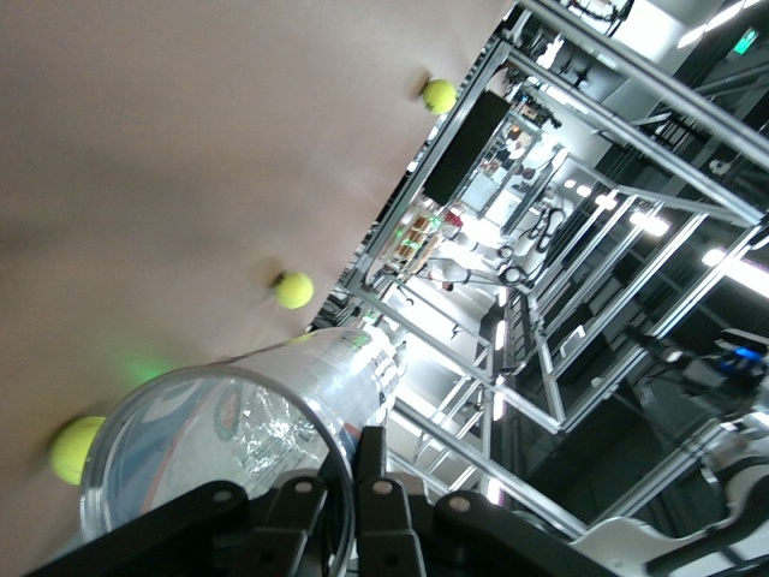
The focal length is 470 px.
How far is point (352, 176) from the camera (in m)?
0.878
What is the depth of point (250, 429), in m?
0.209
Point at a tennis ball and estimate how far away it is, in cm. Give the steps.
Position in the image: (67, 453)
Endpoints: (60, 477), (83, 418)
Span in pixels = sqrt((83 - 60)^2 + (477 - 418)^2) = 63 px
Actual span ≈ 5.9 cm
Depth = focal length * actual span / span in pixels = 470 * 5.9 / 63 = 44.0 cm
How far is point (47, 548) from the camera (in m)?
0.629
